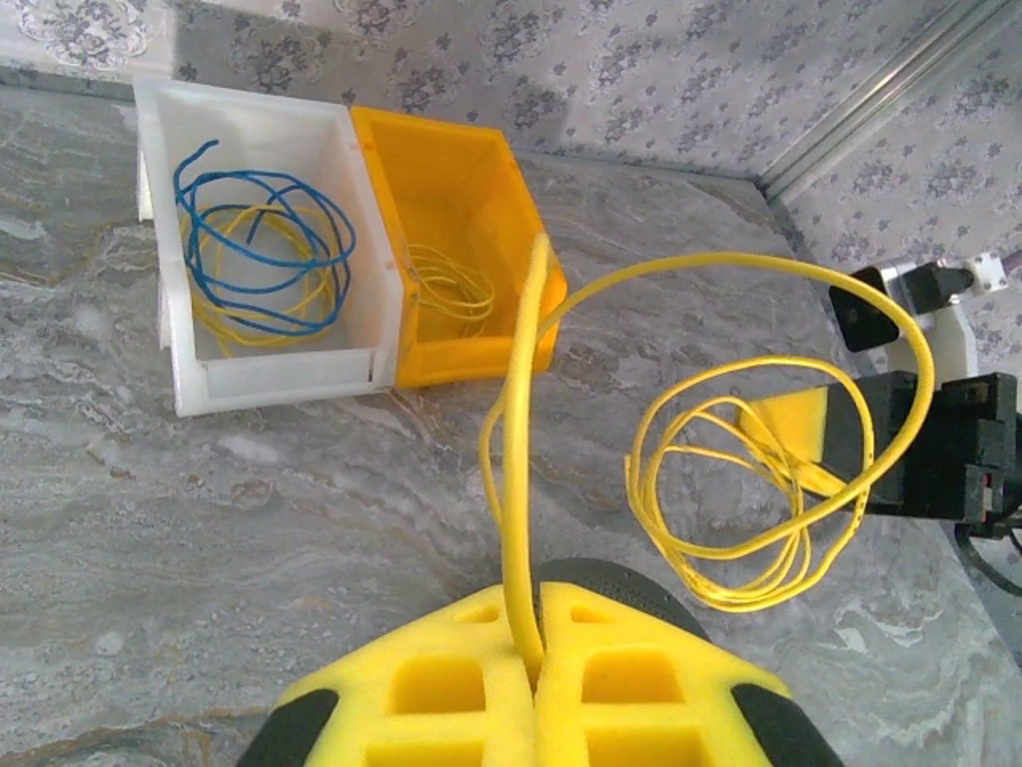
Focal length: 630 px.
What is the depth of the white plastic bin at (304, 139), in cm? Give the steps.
True size ≈ 18.4 cm
Edge pixels: (251, 95), (289, 401)
Apparent size = √((289 - 251)² + (401 - 95)²) = 308 px
Depth = focal length × true size / apparent size = 630 × 18.4 / 308 = 37.6 cm
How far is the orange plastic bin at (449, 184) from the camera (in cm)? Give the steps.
True size ≈ 18.1 cm
Edge pixels: (439, 122), (482, 376)
Apparent size = √((482 - 439)² + (376 - 122)²) = 258 px
Depth = focal length × true size / apparent size = 630 × 18.1 / 258 = 44.2 cm
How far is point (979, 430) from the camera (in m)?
0.264
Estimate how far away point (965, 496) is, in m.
0.259
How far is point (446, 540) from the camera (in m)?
0.392
